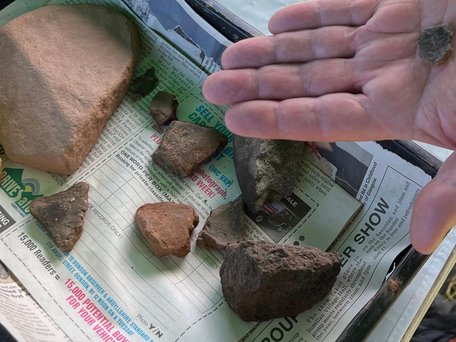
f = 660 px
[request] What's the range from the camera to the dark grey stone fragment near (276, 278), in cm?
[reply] 43.3 cm
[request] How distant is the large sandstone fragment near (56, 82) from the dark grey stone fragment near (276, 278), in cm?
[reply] 25.6 cm
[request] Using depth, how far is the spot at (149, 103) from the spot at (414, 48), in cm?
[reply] 23.1 cm
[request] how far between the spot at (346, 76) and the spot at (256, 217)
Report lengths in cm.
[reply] 12.8 cm
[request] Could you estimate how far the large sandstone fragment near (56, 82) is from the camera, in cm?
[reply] 54.6 cm
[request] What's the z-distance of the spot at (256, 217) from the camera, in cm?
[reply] 50.6 cm
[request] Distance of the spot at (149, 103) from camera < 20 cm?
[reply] no
